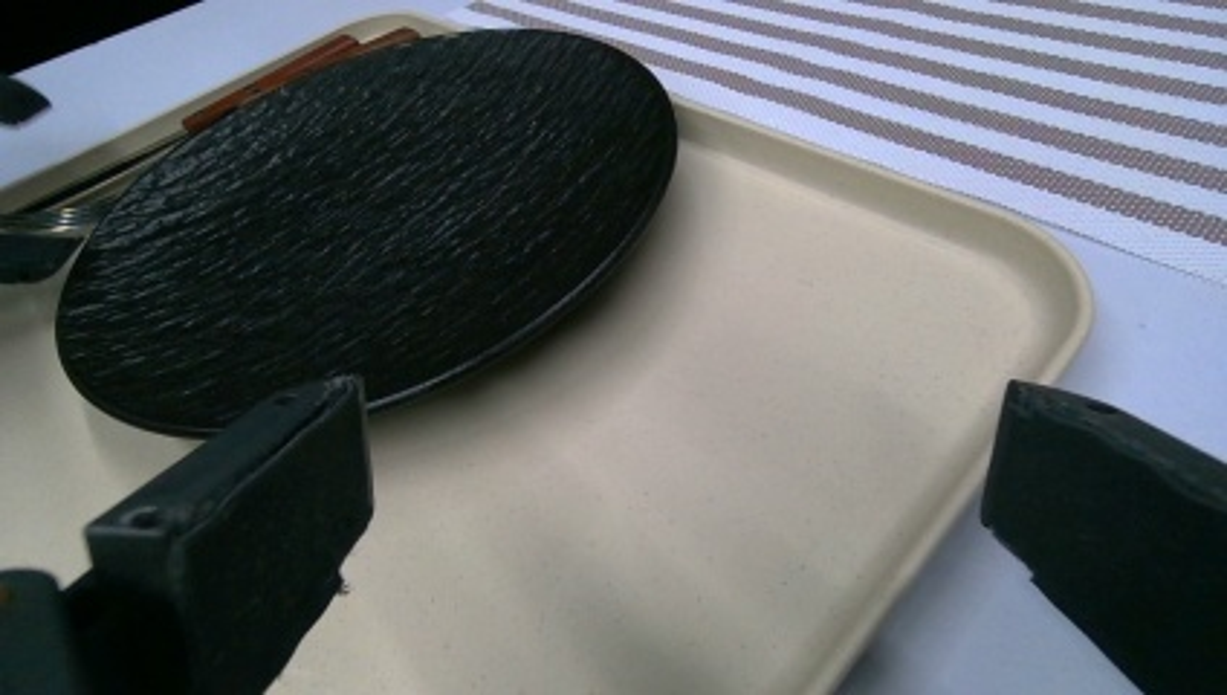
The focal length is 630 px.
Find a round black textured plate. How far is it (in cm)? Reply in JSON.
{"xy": [360, 218], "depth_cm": 21.9}
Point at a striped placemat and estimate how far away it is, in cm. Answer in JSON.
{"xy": [939, 88], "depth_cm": 23.4}
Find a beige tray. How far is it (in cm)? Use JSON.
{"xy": [811, 360], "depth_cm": 16.2}
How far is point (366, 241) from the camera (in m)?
0.21
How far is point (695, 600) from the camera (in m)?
0.13
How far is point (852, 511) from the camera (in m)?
0.14
